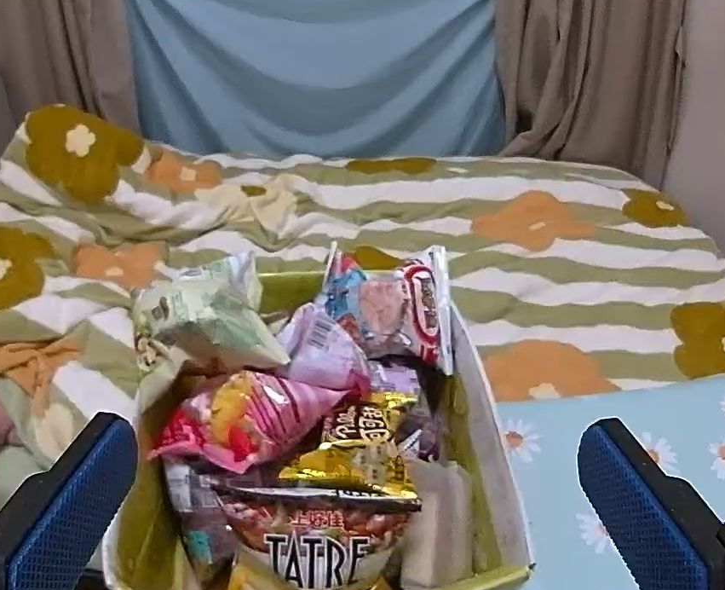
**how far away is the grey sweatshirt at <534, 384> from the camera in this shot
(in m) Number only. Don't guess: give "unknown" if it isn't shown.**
unknown

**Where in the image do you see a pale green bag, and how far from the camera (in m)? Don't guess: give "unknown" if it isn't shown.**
<202, 327>, 0.34 meters

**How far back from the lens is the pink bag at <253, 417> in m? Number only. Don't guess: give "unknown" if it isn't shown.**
0.31

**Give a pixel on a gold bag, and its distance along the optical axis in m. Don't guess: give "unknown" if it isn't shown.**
<364, 442>, 0.32 meters

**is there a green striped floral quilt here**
yes

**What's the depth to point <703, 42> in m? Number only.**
1.14

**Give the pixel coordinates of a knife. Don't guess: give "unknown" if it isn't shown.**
unknown

